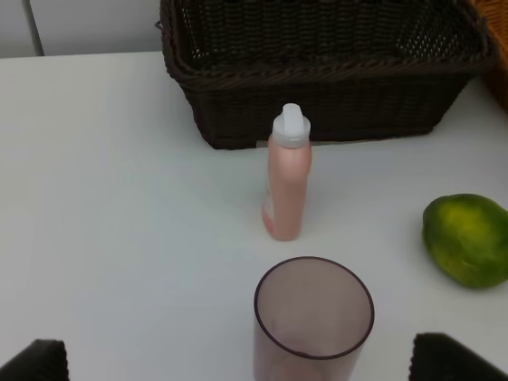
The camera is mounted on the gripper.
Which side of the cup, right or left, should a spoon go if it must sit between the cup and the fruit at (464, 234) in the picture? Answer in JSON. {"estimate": "right"}
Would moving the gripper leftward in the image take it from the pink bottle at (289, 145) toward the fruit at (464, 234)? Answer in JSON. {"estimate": "no"}
